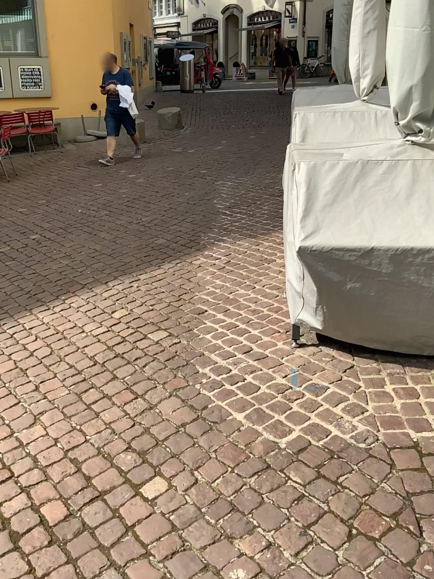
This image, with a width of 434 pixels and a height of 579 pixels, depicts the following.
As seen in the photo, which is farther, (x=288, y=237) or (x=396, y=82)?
(x=396, y=82)

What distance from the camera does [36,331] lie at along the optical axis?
342cm

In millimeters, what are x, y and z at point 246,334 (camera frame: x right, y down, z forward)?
(156, 237, 3125)

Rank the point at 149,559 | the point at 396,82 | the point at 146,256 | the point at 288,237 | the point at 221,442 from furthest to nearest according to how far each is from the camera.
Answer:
the point at 146,256, the point at 396,82, the point at 288,237, the point at 221,442, the point at 149,559

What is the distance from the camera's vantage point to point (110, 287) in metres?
3.94

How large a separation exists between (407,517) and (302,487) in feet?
1.14

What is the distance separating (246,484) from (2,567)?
82 centimetres

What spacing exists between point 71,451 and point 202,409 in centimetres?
56

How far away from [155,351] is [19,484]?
1020mm

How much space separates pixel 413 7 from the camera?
8.84ft

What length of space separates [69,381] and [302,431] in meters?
1.17

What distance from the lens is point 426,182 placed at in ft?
8.90

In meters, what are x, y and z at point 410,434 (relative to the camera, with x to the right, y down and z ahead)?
(0.73, 0.55, 2.27)

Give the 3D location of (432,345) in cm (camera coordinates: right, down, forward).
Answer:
(100, 26, 276)

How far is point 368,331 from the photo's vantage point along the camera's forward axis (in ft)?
9.25

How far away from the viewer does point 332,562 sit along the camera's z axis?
1761mm

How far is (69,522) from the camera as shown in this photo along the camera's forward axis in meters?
2.00

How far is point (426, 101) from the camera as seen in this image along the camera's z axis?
9.48ft

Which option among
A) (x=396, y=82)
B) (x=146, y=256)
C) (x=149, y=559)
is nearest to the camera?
(x=149, y=559)

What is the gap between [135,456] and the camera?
2293 mm

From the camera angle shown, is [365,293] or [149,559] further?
[365,293]

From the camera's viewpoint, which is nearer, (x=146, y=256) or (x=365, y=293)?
(x=365, y=293)

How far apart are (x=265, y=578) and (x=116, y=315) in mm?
2038
